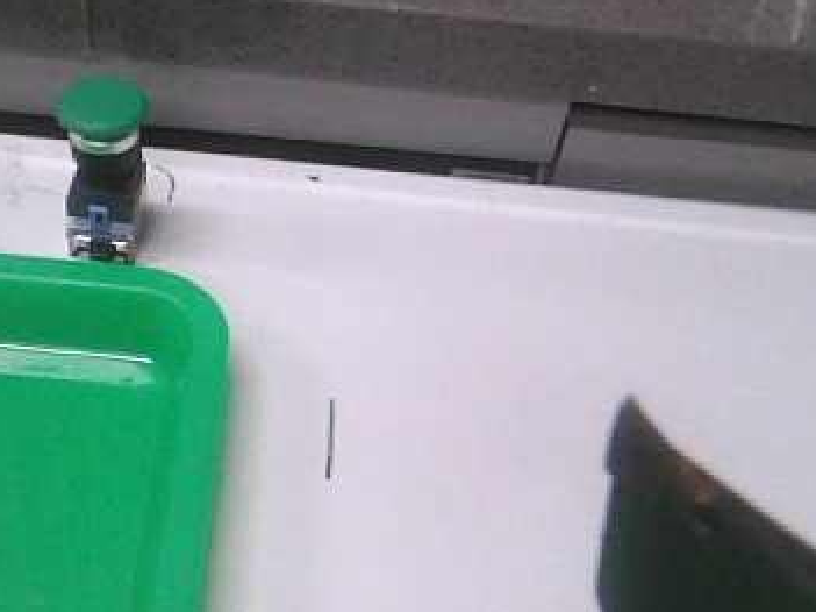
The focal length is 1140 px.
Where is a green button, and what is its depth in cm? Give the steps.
Pixel: (101, 110)
Endpoints: (56, 109), (149, 109)
Size in pixels = 149 - 56 = 93 px
Physical size ≈ 3.8 cm
Depth = focal length × physical size / size in pixels = 1140 × 3.8 / 93 = 46.6 cm
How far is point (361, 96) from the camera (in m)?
0.543
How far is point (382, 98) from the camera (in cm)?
54.3
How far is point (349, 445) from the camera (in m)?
0.438
